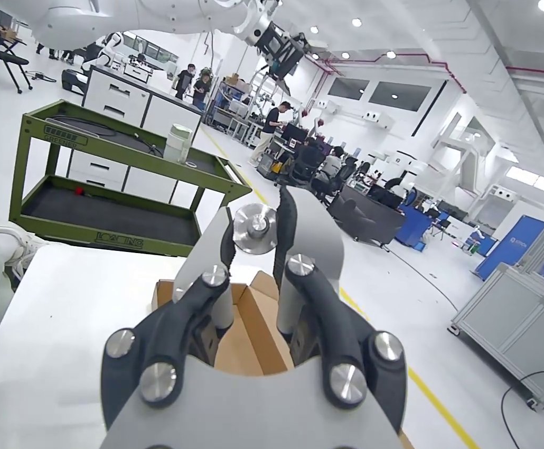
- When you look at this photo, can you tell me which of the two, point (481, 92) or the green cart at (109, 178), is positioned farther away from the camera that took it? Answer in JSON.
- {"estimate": "point (481, 92)"}
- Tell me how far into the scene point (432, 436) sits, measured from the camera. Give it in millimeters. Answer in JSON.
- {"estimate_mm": 1330}
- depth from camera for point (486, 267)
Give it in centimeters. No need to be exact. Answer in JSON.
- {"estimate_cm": 524}
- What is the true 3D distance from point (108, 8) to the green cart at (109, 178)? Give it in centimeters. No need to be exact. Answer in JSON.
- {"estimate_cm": 163}
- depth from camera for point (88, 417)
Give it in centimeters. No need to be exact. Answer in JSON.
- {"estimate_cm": 34}
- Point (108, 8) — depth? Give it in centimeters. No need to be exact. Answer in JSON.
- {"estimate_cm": 37}
